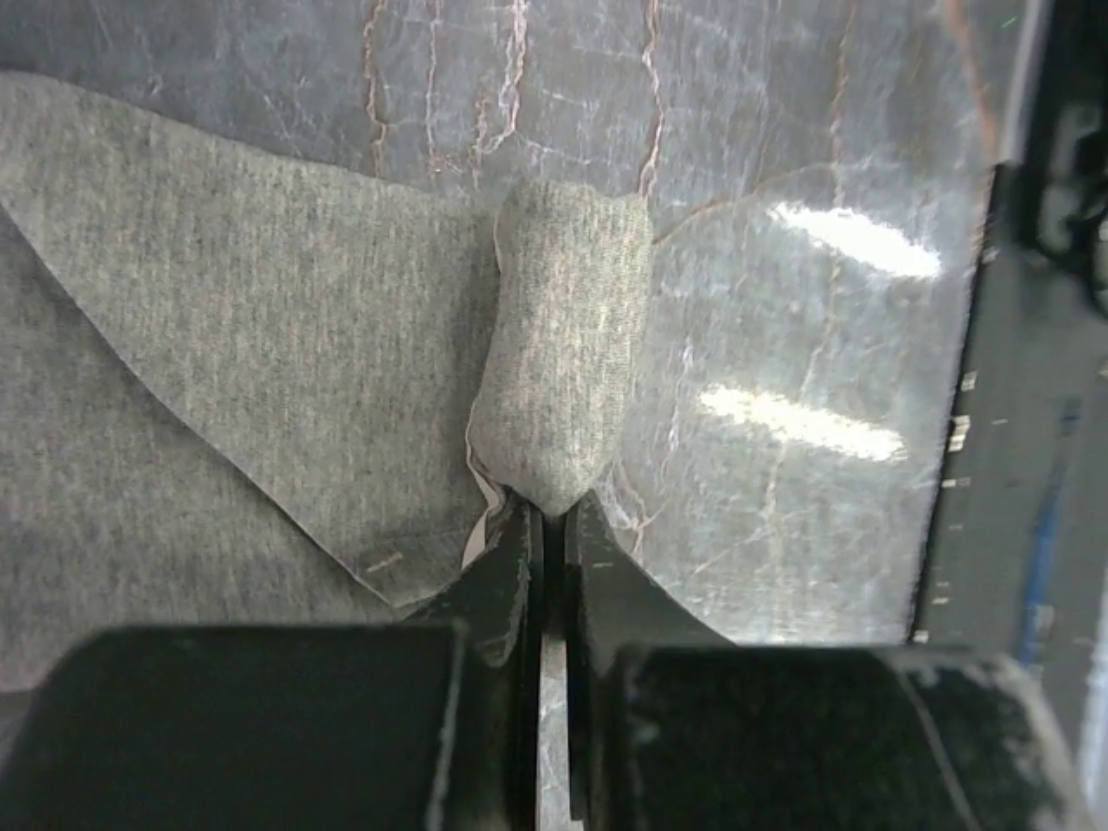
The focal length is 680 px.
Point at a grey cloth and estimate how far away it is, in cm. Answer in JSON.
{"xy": [572, 246], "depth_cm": 12.7}
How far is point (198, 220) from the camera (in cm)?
12.7
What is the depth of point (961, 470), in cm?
23.6
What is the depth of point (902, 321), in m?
0.22
